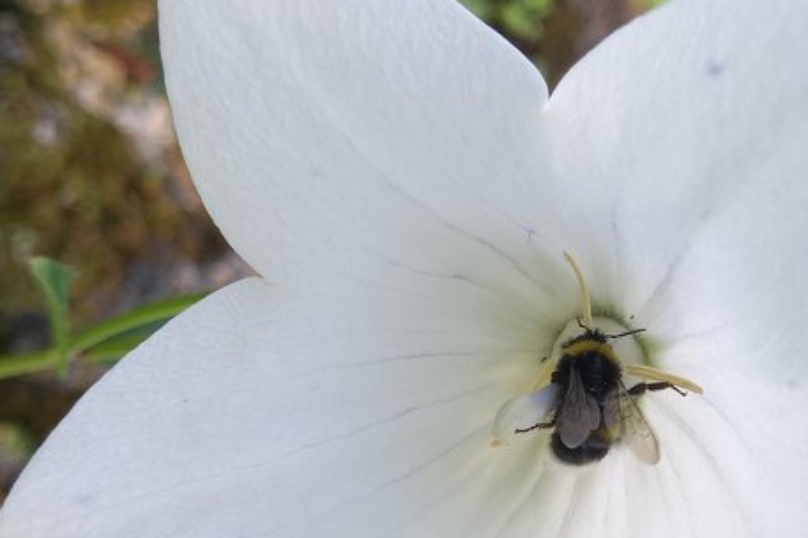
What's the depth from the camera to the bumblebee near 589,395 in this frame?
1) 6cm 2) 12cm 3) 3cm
2)
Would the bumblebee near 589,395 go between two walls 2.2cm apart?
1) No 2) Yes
2)
